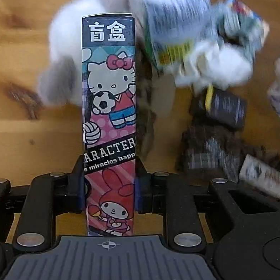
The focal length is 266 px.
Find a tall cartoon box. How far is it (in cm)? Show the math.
Pixel: (109, 93)
Endpoints: (82, 124), (136, 123)
Apparent size = √((136 - 82)² + (124 - 123)²) = 54 px
Real size ≈ 2.2 cm
Distance from the camera = focal length × real size / apparent size = 266 × 2.2 / 54 = 10.8 cm
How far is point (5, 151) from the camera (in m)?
0.205
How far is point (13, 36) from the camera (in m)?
0.249
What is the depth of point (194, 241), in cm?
6.2
